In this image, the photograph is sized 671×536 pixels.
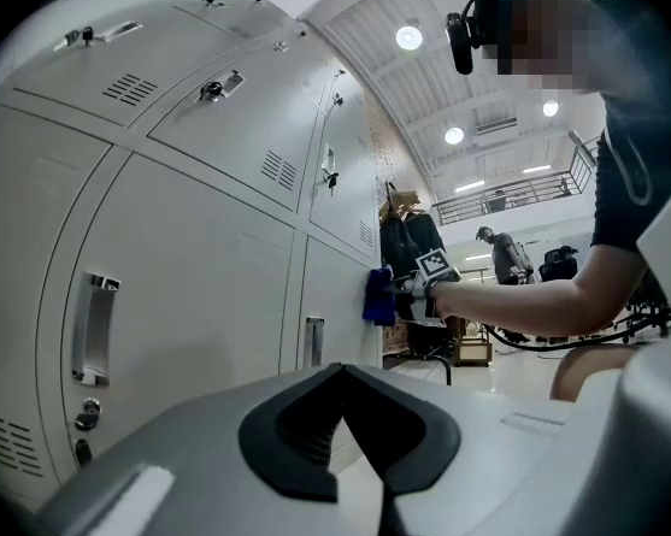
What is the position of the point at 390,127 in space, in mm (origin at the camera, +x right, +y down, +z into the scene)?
(1061, -2794, 3016)

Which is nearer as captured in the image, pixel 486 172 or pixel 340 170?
pixel 340 170

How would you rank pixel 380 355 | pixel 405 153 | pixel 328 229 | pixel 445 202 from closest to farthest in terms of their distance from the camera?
1. pixel 328 229
2. pixel 380 355
3. pixel 405 153
4. pixel 445 202

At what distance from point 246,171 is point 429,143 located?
4610 millimetres

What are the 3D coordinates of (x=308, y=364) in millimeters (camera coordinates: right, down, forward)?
(-45, 159, 276)

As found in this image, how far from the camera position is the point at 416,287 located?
1.204ft

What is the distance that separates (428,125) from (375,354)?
4628 mm

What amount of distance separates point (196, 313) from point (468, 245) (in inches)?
175.63

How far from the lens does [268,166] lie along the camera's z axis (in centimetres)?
29.3

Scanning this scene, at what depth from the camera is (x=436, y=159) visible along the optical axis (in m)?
3.53

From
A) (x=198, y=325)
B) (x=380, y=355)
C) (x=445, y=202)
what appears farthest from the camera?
(x=445, y=202)

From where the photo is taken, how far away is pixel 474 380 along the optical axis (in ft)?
2.56

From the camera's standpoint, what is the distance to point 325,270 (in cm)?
35.3

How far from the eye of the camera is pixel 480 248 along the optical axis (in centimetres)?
327.8

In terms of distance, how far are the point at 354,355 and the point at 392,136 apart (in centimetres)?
372.7

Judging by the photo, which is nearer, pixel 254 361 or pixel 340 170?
pixel 254 361

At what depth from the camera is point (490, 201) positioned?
3.38m

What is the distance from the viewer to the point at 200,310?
18.0 cm

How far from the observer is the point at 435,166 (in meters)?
3.63

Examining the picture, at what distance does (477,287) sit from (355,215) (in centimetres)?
34.4

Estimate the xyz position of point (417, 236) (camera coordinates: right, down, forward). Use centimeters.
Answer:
(59.7, -23.5, 125.5)

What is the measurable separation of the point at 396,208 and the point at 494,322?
1262 mm

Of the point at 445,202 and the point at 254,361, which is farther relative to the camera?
the point at 445,202
